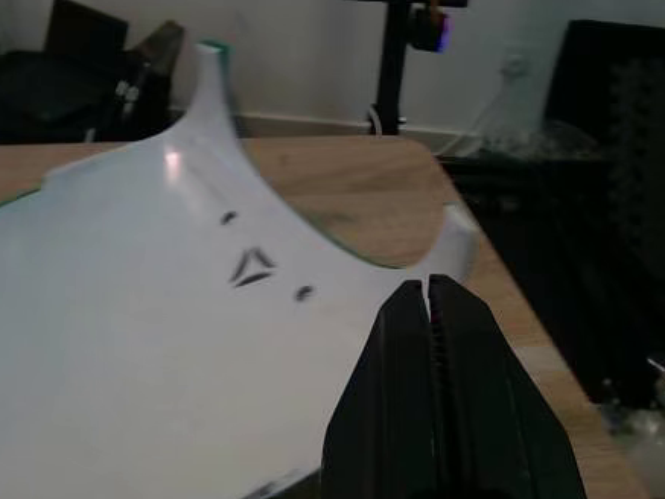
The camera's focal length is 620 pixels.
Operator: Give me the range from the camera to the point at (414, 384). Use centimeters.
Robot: About 7.6 cm.
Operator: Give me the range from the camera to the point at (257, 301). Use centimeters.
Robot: About 24.3 cm.
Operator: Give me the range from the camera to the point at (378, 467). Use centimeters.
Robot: About 6.7 cm.
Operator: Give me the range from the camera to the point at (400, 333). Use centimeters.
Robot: About 8.5 cm.
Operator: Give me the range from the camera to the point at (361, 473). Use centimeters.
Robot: About 6.7 cm.
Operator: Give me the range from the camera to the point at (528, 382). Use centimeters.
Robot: About 8.0 cm.
